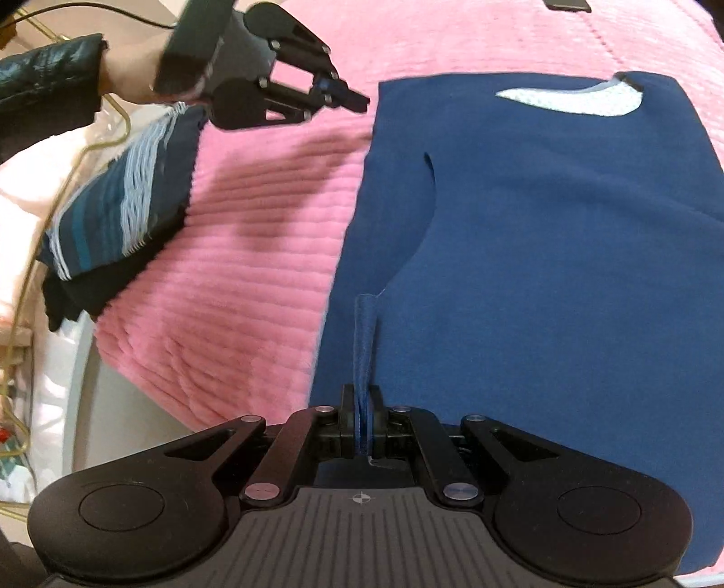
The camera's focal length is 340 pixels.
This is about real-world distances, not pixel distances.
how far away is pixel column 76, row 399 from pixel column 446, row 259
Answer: 74.7 centimetres
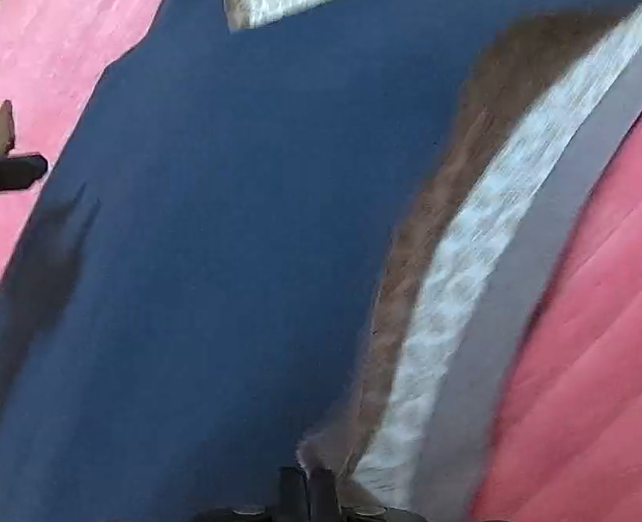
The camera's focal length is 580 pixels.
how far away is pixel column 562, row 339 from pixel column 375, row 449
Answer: 6.1 centimetres
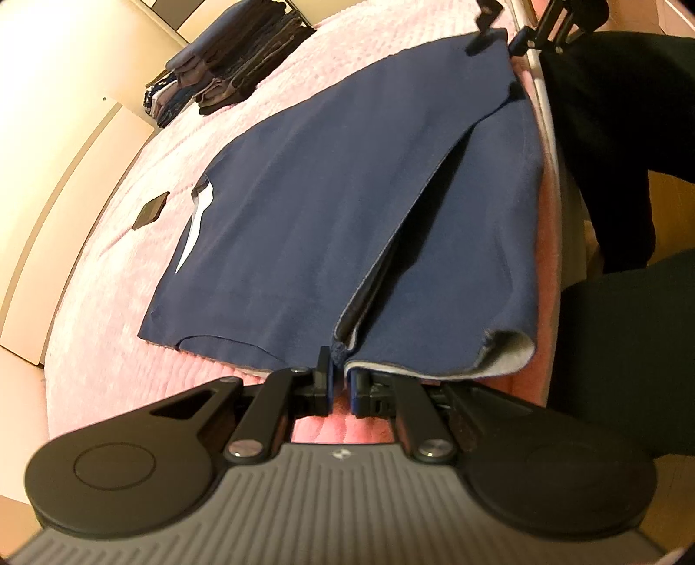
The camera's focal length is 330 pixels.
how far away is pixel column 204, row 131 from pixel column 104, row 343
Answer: 55.7 centimetres
